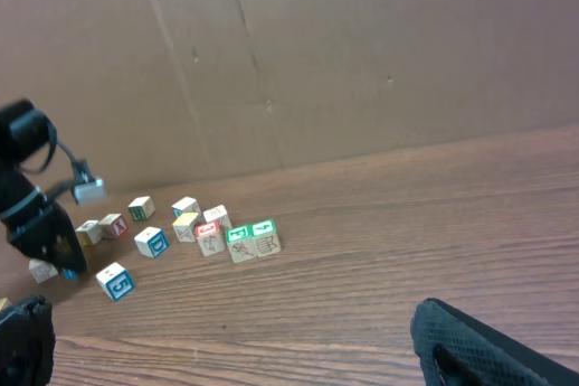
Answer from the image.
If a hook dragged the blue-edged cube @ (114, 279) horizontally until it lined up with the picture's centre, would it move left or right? Right.
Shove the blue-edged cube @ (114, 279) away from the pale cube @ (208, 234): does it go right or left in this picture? Left.
